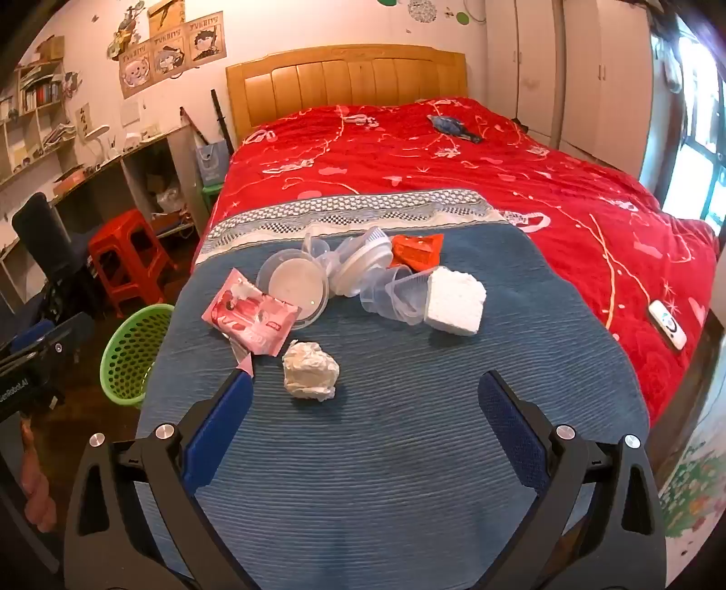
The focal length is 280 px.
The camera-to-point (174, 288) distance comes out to 1247 mm.
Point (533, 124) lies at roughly 1526 mm from the camera.
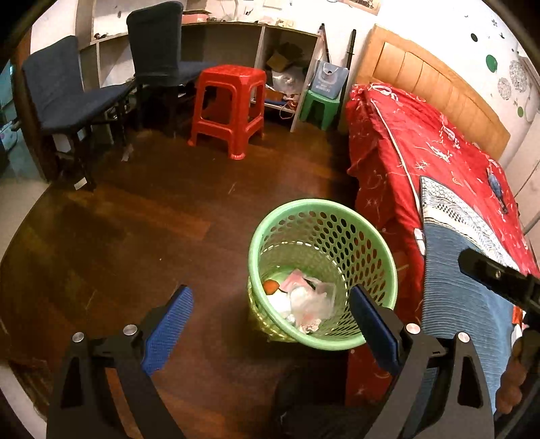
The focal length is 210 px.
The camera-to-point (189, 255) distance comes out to 710 mm.
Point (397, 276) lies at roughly 337 mm from the camera.
